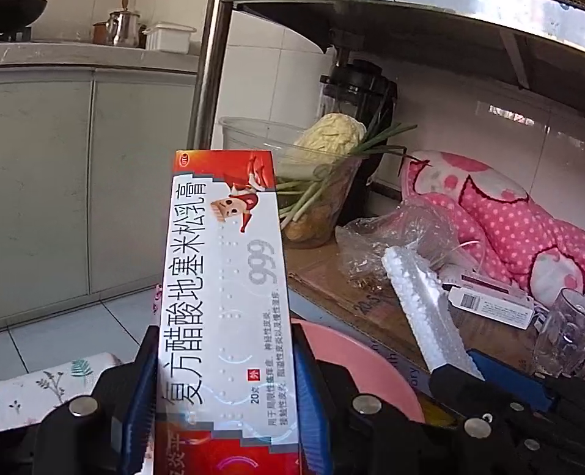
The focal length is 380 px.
(1) How far from the camera would you say pixel 87,99 is?
(A) 43 centimetres (B) 78 centimetres
Solution: B
(2) Compared to the pink bucket @ 376,383, how much farther from the lens is pixel 496,58?
(A) 5 centimetres (B) 11 centimetres (C) 48 centimetres (D) 23 centimetres
Solution: D
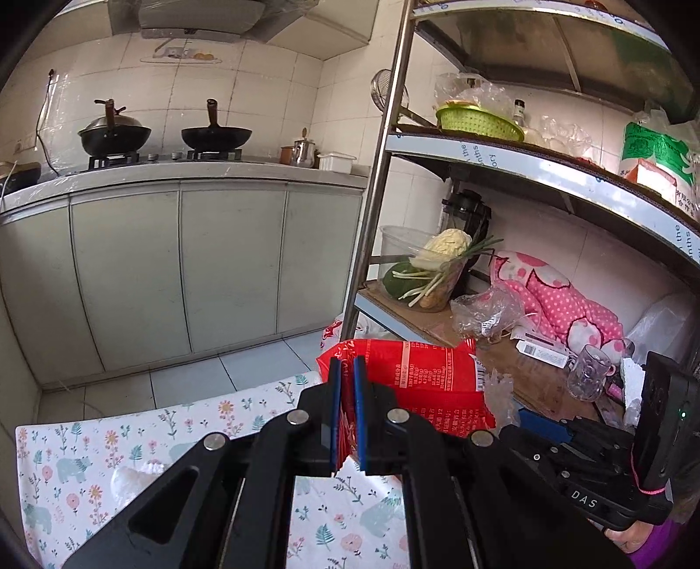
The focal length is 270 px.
(3) How far from the camera would you say the red wrapper @ 419,385 is?
(A) 18 centimetres (B) 13 centimetres
Solution: B
(4) Compared to the counter @ 183,173, how much farther from the lens is pixel 323,162?
(A) 132 centimetres (B) 233 centimetres (C) 74 centimetres (D) 42 centimetres
Solution: D
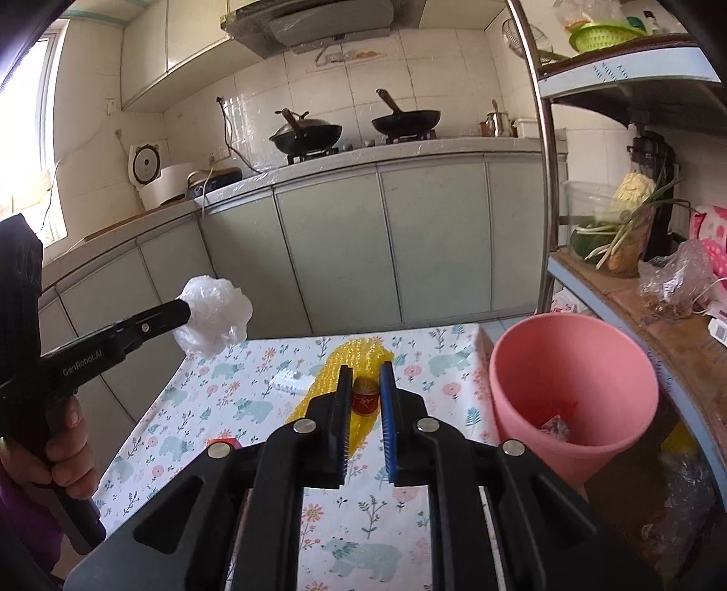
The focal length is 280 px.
(5) How far from the camera would you say pixel 585,288 is?
(A) 6 centimetres (B) 11 centimetres (C) 20 centimetres (D) 39 centimetres
Solution: D
(6) Compared to the white scrap @ 291,379, how much farther from the lens is the metal shelf rack @ 551,182?
(A) 2 centimetres (B) 10 centimetres (C) 5 centimetres
Solution: B
